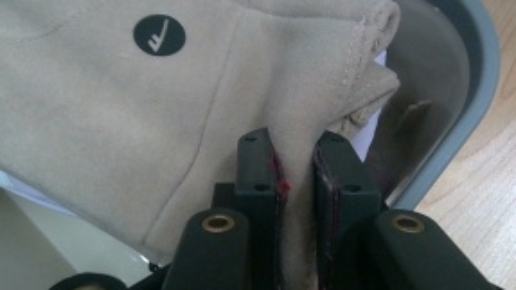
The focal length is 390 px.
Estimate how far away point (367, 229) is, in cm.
7.4
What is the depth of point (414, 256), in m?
0.061
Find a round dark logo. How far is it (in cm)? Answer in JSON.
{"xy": [159, 31], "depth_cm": 13.2}
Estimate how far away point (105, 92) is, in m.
0.126
